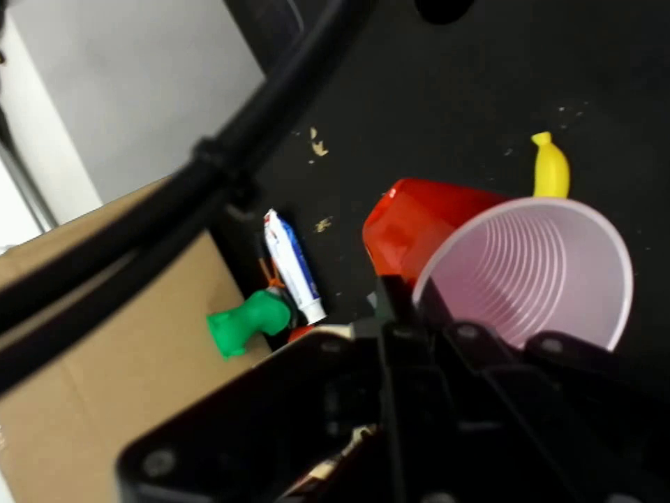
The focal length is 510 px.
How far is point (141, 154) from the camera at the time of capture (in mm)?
1134

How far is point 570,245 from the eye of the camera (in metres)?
0.185

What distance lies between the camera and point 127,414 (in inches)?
29.09

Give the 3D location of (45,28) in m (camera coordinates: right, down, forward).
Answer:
(-0.609, -0.469, 1.052)

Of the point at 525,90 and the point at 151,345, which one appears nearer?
the point at 525,90

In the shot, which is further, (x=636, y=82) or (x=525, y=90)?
(x=525, y=90)

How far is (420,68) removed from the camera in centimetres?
55.8

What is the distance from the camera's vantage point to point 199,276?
794 mm

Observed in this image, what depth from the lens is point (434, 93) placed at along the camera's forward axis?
0.559 meters

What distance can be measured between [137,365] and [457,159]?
536 millimetres

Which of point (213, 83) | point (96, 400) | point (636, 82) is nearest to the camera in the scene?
point (636, 82)

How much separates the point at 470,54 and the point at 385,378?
0.495 meters

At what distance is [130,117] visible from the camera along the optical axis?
114.2 cm

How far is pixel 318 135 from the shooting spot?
661 mm

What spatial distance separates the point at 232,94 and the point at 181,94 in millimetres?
175

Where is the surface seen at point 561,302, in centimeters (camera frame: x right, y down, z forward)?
(8.3, 1.9, 19.4)

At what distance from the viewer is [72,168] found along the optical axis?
1077mm

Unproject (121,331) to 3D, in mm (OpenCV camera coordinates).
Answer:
(-313, 118, 738)

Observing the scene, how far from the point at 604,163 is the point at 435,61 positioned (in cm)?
19.6

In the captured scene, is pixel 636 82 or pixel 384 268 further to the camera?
pixel 636 82

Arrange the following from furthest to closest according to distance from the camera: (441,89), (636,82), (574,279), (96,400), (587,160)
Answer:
(96,400)
(441,89)
(587,160)
(636,82)
(574,279)

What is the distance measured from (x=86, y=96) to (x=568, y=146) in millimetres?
983

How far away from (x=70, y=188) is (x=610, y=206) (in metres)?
1.047
